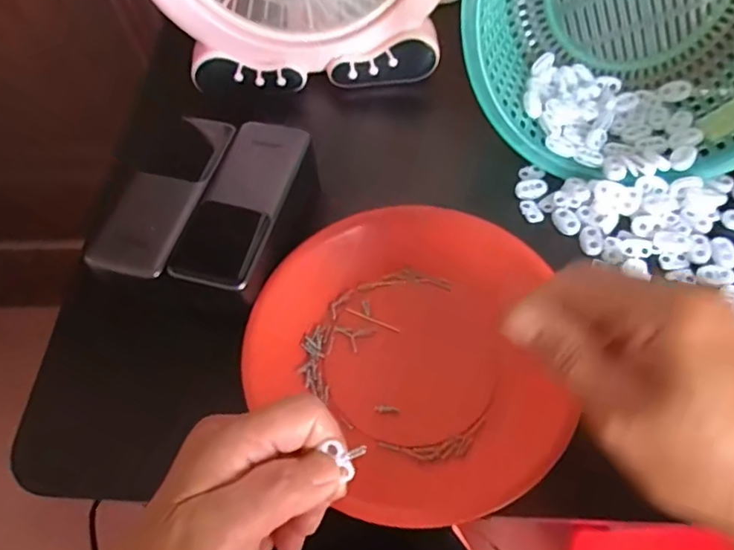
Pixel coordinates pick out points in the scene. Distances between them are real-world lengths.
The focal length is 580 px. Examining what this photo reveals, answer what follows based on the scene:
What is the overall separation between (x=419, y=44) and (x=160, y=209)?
0.237m

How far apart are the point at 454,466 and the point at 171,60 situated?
0.436 metres

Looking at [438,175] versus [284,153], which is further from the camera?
[438,175]

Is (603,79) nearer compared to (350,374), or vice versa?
(350,374)

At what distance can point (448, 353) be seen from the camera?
1.213 feet

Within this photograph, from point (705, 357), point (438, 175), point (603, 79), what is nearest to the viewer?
point (705, 357)

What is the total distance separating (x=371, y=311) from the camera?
381mm

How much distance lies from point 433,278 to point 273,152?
0.139 m

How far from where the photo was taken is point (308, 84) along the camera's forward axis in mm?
488

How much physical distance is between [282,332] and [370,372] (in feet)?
0.201

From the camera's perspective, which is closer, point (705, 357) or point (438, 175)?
point (705, 357)

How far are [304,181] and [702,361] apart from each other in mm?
273

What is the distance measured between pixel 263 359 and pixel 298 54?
0.254 meters

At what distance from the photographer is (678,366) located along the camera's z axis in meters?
0.202

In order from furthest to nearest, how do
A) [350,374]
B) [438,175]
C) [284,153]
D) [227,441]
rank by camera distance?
[438,175] → [284,153] → [350,374] → [227,441]

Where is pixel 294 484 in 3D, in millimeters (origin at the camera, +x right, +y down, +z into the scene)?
(-28, 81, 225)

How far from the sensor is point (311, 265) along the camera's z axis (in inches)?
15.20

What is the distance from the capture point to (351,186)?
59.2 cm

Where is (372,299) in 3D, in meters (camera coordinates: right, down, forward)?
(0.004, 0.016, 0.387)

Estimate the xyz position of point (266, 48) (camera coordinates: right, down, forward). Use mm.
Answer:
(-78, -177, 456)

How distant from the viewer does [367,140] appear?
1.910ft

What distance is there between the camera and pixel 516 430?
0.334 m

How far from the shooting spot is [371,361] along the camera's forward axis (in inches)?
14.44
